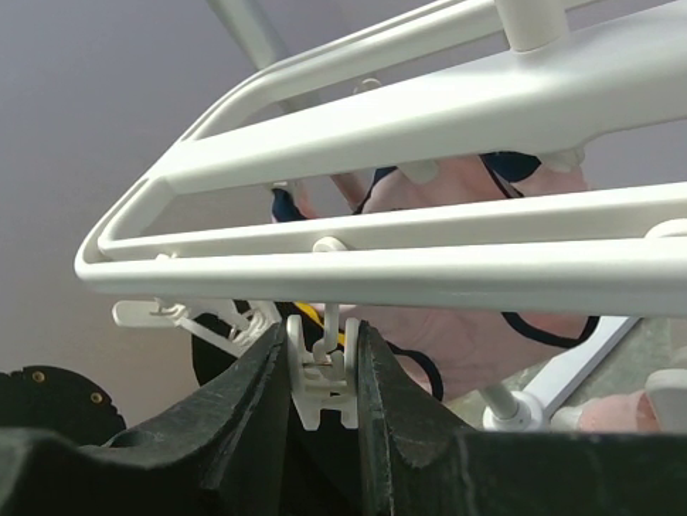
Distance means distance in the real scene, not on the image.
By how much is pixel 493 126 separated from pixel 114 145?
0.600 metres

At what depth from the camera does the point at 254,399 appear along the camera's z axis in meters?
0.098

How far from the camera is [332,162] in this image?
0.161 metres

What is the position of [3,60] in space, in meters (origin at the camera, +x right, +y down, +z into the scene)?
(-0.341, -0.198, 0.556)

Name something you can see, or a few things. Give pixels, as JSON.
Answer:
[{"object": "small white dangling clip", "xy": [326, 374]}]

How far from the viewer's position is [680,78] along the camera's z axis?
100 mm

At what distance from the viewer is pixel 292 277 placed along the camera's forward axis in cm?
13.7

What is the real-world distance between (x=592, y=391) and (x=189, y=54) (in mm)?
565

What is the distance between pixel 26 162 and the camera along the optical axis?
59.5 centimetres

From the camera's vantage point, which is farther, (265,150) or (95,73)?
(95,73)

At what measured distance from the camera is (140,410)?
760mm

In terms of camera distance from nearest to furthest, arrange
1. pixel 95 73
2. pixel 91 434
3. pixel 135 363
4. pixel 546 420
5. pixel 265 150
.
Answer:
pixel 265 150, pixel 91 434, pixel 546 420, pixel 95 73, pixel 135 363

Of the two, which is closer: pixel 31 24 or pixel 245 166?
pixel 245 166

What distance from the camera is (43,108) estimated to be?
588 millimetres

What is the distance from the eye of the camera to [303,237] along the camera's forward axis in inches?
5.65

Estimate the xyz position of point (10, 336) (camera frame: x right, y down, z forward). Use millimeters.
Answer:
(-388, 92, 642)

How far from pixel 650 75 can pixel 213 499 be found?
0.103 meters

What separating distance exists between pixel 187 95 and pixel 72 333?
1.056 ft
